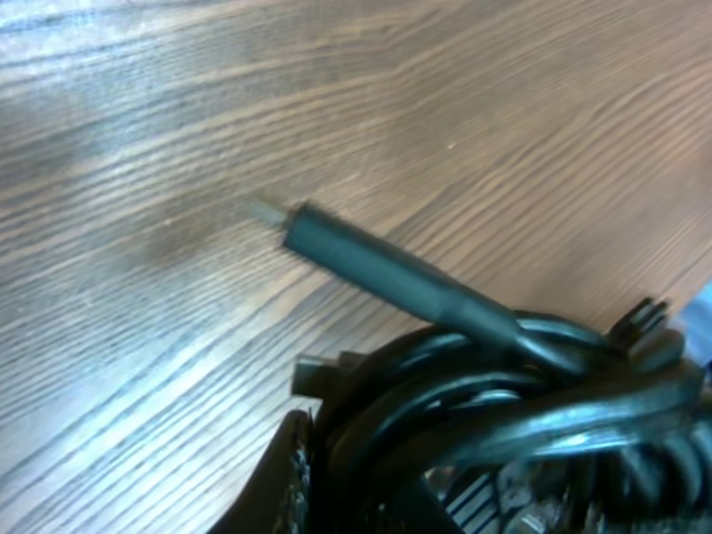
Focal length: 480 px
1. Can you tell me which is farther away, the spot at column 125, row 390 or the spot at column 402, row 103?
The spot at column 402, row 103.
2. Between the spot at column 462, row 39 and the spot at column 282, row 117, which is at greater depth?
The spot at column 462, row 39.
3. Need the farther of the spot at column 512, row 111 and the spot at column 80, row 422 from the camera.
The spot at column 512, row 111.
